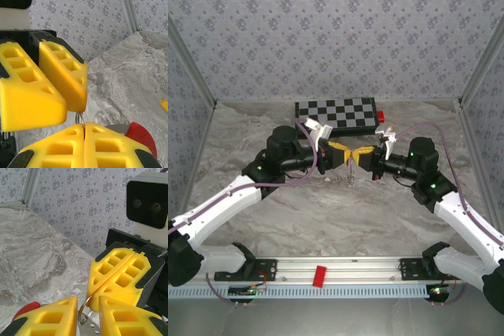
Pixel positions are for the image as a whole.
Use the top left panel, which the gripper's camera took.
How far in the gripper's pointing direction does the key seen at (166, 105) lie beyond the fingertips?
Approx. 0.276 metres
The key seen at (166, 105): left or right of the hand?
Right
